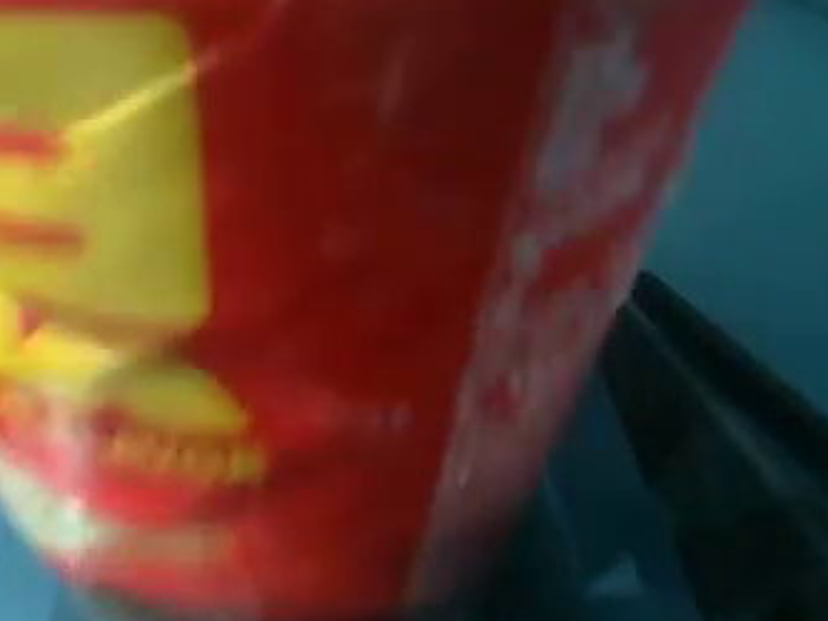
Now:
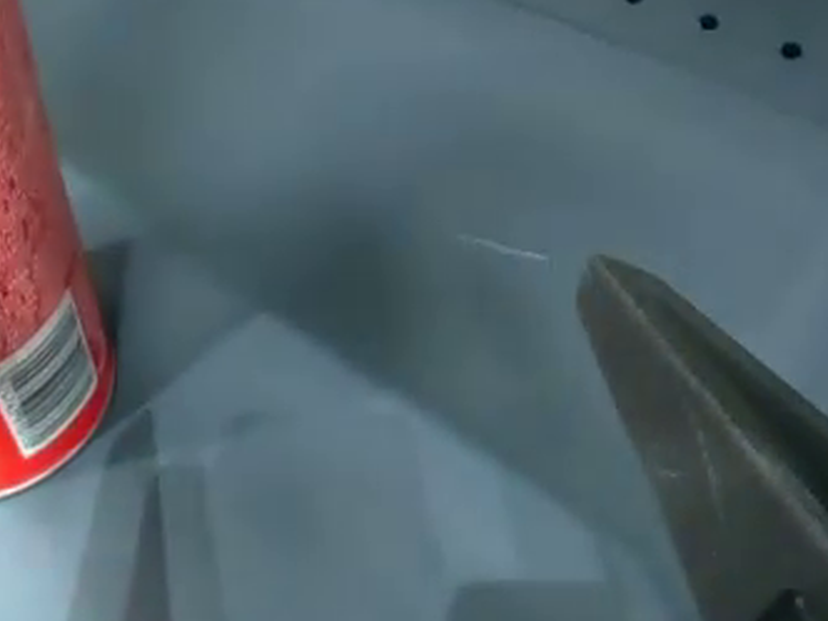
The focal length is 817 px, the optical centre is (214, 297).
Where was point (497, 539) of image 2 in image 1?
out of view
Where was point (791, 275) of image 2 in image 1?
out of view
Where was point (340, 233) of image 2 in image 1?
hidden
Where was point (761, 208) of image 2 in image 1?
out of view
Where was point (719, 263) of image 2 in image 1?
out of view
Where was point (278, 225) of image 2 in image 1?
hidden
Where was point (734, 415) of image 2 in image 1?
on the gripper
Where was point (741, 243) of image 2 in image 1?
out of view
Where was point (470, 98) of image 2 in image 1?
out of view
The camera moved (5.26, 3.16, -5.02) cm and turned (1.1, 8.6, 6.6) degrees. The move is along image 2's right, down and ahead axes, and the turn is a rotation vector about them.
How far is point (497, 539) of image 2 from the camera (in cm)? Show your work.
Same point in image 1: out of view, so can't triangulate
Estimated depth: about 17.6 cm
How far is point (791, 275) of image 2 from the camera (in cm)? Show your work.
Same point in image 1: out of view, so can't triangulate
Estimated depth: about 20.9 cm
